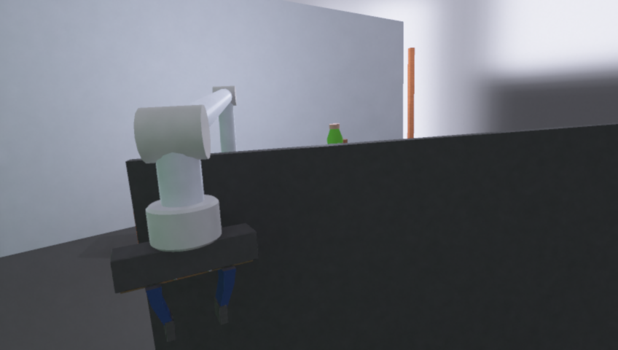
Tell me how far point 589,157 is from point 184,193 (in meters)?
0.64

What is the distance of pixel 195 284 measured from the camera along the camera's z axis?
0.47 metres

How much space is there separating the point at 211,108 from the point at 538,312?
2.164ft

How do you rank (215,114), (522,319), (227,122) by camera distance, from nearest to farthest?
(215,114) < (522,319) < (227,122)

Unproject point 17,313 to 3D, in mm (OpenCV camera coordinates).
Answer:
(-1783, 848, 2081)

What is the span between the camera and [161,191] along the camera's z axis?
334mm

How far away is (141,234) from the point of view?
1.453 ft

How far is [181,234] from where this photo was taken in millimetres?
322

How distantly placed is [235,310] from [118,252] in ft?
0.70

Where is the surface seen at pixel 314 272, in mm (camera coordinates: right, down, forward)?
(8, 144, 504)

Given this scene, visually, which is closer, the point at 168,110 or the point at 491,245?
the point at 168,110

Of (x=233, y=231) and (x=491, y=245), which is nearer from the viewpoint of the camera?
(x=233, y=231)

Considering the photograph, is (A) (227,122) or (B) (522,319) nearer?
(B) (522,319)

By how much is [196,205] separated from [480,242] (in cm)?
45.6

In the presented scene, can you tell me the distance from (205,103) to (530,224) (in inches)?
21.83

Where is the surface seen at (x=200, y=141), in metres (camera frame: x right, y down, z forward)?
(-0.102, -0.032, 0.319)

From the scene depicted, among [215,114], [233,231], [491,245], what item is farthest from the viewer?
[491,245]

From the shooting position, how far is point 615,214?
60.5 centimetres

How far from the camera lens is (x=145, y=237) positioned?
445mm

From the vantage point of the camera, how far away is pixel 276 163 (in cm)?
46.3

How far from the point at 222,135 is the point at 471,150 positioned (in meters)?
0.63

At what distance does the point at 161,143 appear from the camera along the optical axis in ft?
1.03

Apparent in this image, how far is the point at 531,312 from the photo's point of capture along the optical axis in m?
0.61
